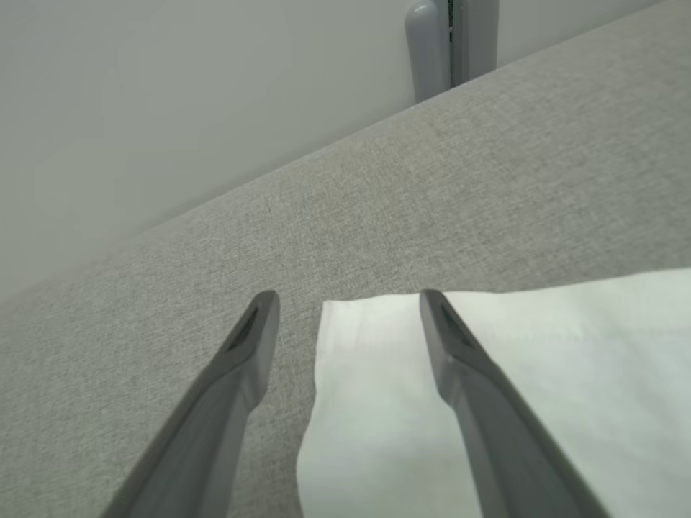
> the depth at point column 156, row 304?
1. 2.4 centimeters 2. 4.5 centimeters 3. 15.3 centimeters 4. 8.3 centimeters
3.
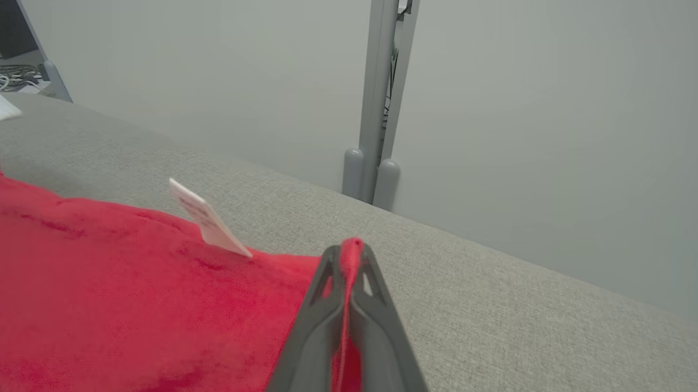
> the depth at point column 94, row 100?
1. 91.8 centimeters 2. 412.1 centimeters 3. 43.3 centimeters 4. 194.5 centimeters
1.
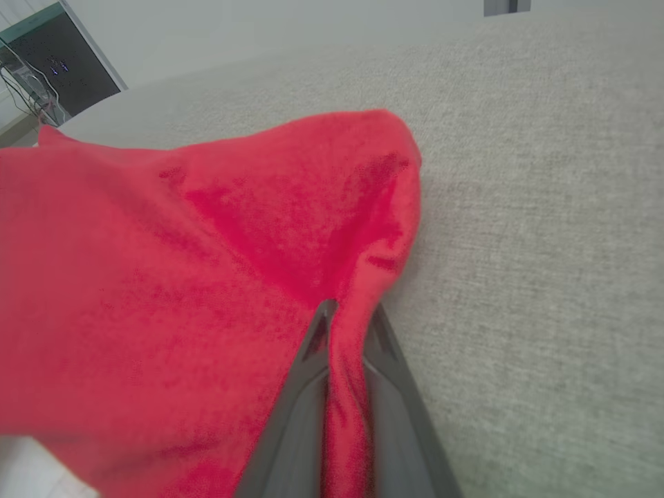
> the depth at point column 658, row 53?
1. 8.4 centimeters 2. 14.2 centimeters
2.
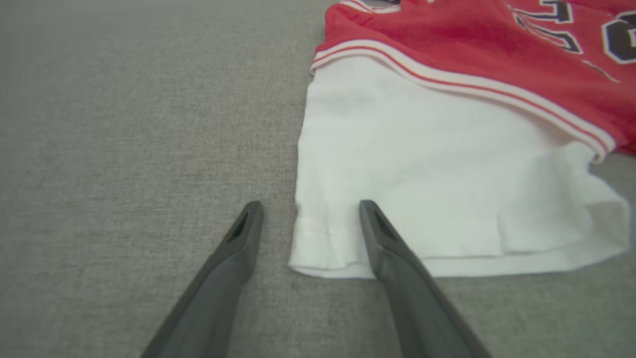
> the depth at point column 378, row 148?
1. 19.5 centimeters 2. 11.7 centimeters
2.
